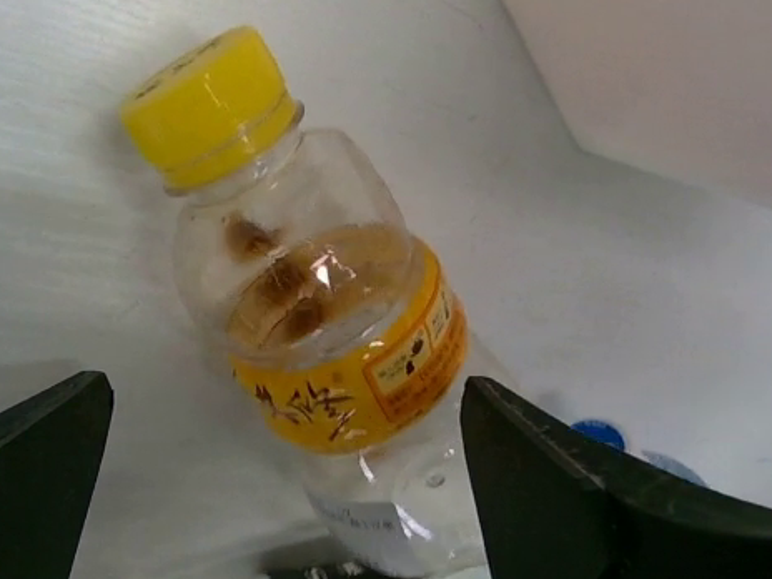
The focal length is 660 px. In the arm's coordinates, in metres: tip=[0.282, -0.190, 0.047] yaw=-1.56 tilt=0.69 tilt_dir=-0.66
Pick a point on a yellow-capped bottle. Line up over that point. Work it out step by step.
Yellow-capped bottle: pixel (318, 326)
Spot straight below the gripper: (281, 389)
Gap right in the picture ≈ 0.006 m
Gap up in the picture ≈ 0.016 m
Picture right, in the arm's axes = (cos(yaw), sin(yaw)) = (cos(-1.56), sin(-1.56)) = (0.011, -1.000)
Picture up, in the arm's axes = (-sin(yaw), cos(yaw)) = (1.000, 0.011)
Move = gap right * picture right + gap up * picture up = 0.006 * (0.011, -1.000) + 0.016 * (1.000, 0.011) = (0.016, -0.006) m
New position = tip + move = (0.282, -0.190) + (0.016, -0.006) = (0.298, -0.196) m
Length of the move = sqrt(0.016^2 + (-0.006)^2) = 0.017 m
Lined up already (within 0.02 m)? 0.017 < 0.02, so yes
